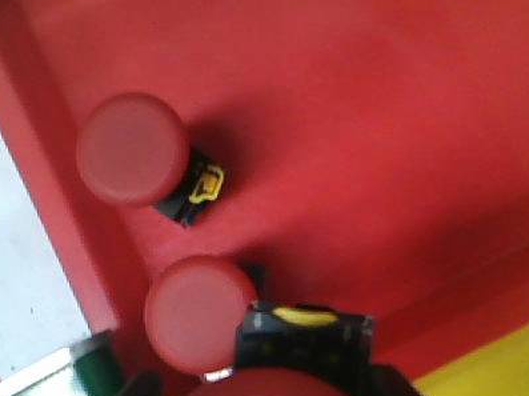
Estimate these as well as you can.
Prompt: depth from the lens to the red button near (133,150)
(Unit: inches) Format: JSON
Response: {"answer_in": 8.8}

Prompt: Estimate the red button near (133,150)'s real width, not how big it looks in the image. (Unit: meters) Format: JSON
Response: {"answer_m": 0.038}

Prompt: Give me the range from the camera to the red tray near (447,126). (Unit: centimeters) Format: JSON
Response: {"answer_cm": 28.7}

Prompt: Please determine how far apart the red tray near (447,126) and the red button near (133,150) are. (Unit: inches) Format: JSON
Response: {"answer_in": 5.6}

